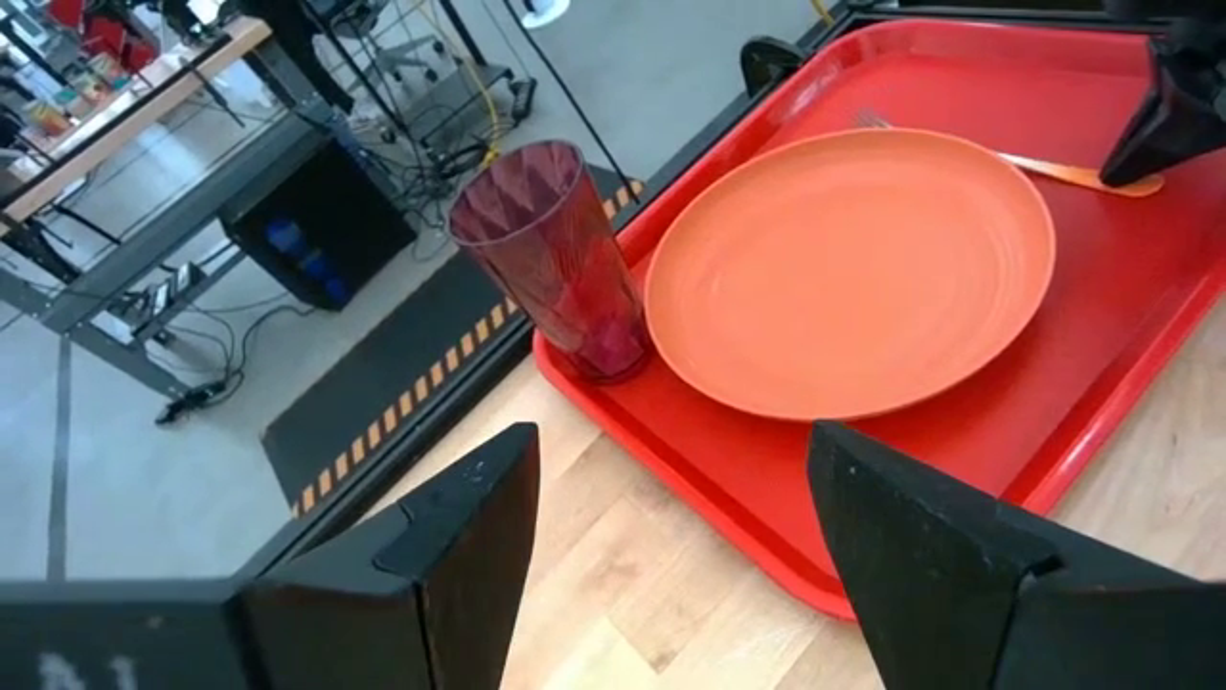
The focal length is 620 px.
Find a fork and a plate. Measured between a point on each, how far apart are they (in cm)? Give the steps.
Fork: pixel (1079, 175), depth ≈ 39.9 cm
Plate: pixel (849, 275), depth ≈ 42.2 cm
Offset in the image plane ≈ 15.5 cm
Depth offset = 42.2 − 39.9 = 2.3 cm
Distance = √(offset in the image plane² + depth offset²) = √(15.5² + 2.3²) = 15.7 cm
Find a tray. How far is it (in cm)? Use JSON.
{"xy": [1031, 89], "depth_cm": 46.8}
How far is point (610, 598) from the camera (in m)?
0.36
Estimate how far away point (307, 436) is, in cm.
205.4
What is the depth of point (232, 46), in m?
2.18
